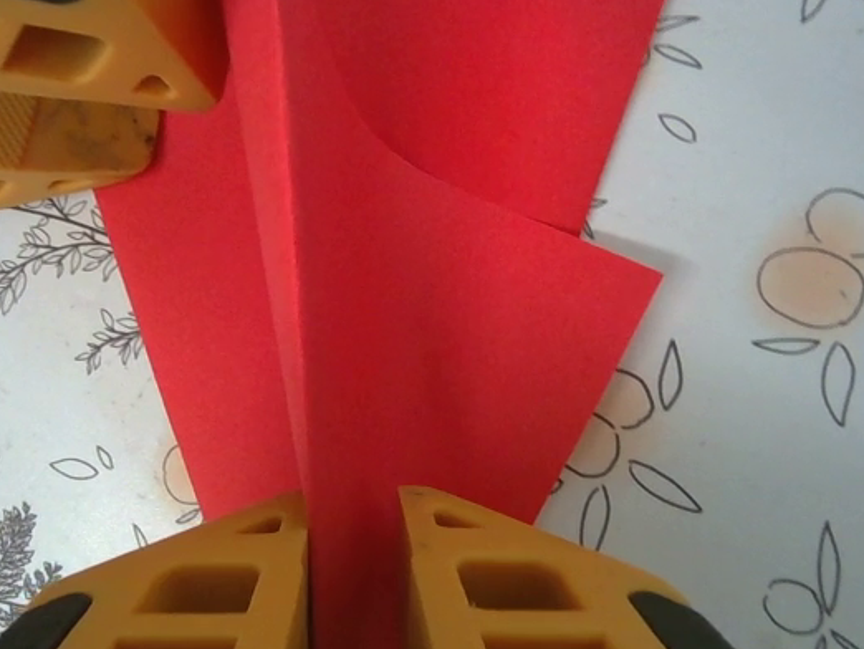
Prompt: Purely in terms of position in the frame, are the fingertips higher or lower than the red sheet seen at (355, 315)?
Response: lower

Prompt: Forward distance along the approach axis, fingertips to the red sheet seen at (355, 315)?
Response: 18 millimeters

